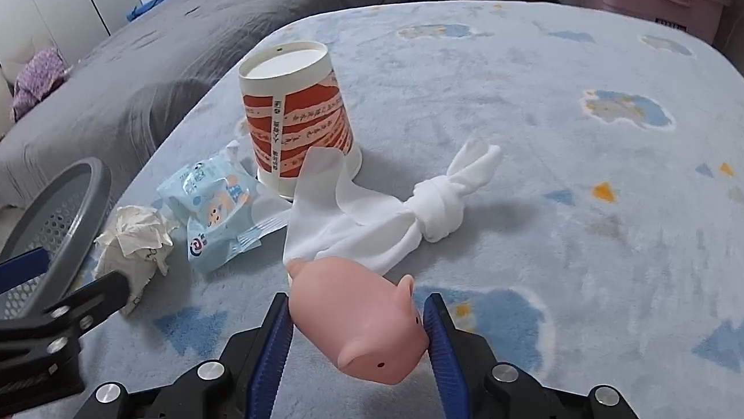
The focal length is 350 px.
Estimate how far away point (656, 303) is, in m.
0.124
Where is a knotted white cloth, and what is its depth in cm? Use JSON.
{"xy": [337, 219], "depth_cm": 18.8}
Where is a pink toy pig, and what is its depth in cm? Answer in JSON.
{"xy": [363, 320], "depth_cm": 10.2}
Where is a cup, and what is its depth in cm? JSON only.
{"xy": [293, 100], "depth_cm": 17.5}
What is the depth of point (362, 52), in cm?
35.4
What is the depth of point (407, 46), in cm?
33.9
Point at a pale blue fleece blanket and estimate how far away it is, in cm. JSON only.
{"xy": [637, 245], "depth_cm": 14.6}
